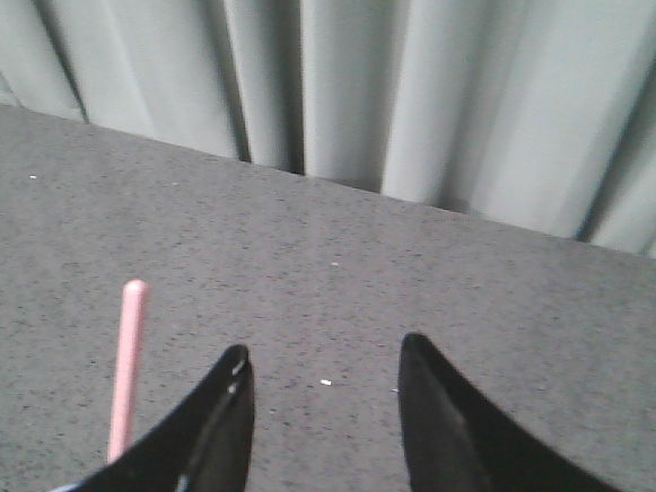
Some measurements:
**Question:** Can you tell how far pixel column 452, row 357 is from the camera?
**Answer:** 42 centimeters.

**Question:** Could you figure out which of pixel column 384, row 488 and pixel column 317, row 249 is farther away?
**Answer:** Pixel column 317, row 249.

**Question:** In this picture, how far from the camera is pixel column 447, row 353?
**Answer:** 42 centimeters.

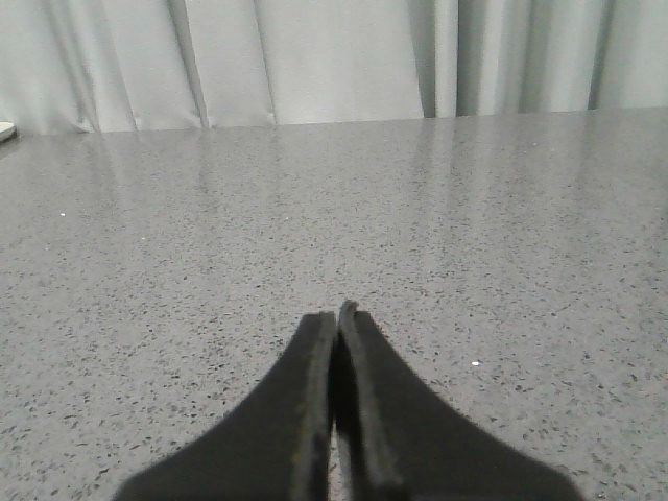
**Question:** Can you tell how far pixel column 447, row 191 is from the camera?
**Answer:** 43 centimeters.

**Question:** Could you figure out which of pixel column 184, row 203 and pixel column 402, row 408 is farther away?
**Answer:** Pixel column 184, row 203.

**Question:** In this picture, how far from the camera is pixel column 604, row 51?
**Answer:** 68 centimeters.

